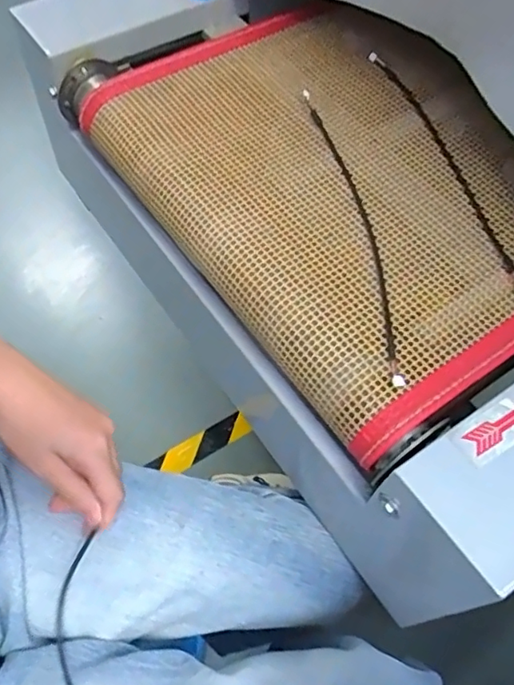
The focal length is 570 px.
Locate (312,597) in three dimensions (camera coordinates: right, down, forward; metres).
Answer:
(0.045, 0.210, 0.457)

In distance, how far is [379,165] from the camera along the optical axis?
1.584ft

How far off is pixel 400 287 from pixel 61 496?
0.901 ft

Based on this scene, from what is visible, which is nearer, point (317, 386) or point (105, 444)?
point (105, 444)

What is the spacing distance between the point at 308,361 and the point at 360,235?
0.378 ft

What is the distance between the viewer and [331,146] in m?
0.481

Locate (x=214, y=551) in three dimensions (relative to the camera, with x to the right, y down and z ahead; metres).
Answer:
(-0.032, 0.160, 0.426)

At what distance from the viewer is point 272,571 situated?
441 mm

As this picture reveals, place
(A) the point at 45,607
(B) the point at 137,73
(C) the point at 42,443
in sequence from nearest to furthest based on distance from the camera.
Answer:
(C) the point at 42,443
(A) the point at 45,607
(B) the point at 137,73

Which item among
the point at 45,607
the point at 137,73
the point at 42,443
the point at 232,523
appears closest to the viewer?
the point at 42,443

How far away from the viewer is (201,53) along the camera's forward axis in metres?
0.537

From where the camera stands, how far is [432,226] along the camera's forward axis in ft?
1.468

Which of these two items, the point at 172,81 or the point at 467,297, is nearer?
the point at 467,297

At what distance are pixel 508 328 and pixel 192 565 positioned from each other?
28.5 cm

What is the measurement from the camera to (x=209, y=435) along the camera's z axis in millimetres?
967

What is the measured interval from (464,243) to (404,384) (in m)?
0.137

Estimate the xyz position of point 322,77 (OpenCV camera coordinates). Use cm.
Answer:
(6.1, -24.5, 54.4)

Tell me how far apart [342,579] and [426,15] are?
1.601 feet

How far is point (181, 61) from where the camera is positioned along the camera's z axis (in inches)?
20.76

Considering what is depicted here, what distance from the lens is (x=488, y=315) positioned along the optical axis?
0.404m

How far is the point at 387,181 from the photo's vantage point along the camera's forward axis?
0.472m

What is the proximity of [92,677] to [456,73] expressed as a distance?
21.13 inches

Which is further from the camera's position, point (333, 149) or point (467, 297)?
point (333, 149)
